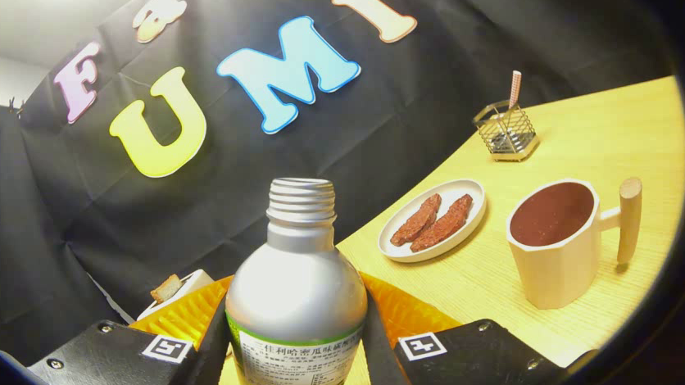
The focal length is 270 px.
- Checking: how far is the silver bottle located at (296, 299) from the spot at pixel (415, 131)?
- That's roughly 0.707 m.
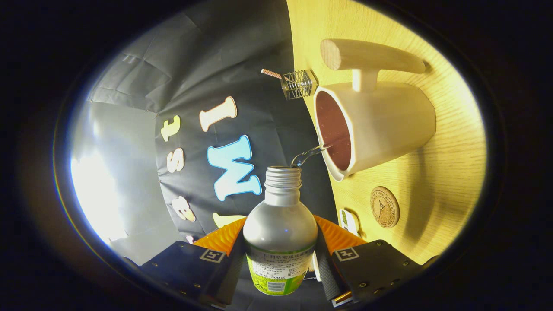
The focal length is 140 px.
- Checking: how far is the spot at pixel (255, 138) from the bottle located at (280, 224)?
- That's roughly 0.663 m.
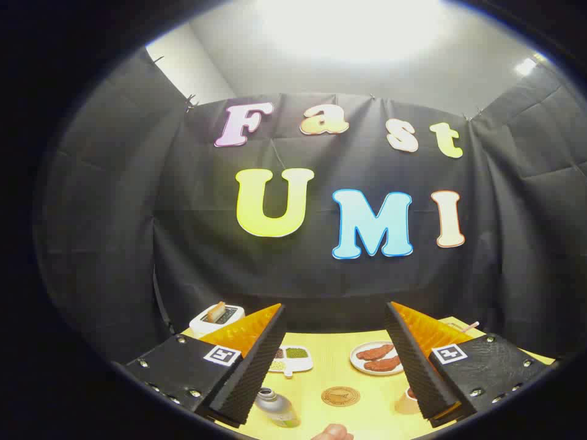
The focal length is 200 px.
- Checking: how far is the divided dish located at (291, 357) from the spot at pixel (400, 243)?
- That's roughly 0.628 m.
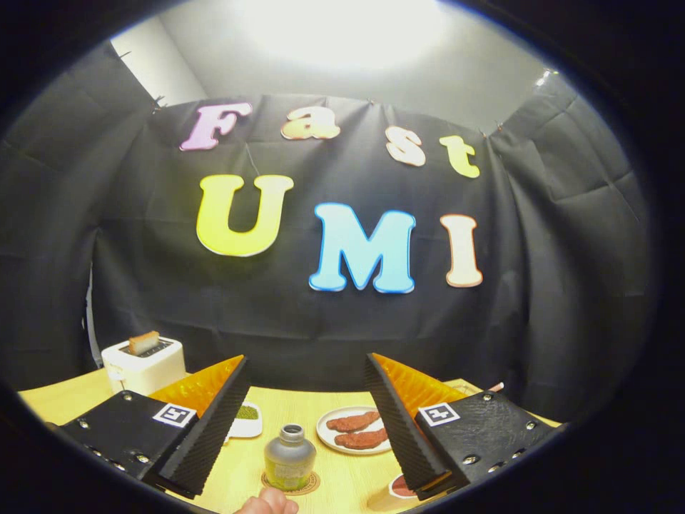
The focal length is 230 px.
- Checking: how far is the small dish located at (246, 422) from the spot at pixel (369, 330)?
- That's roughly 0.449 m.
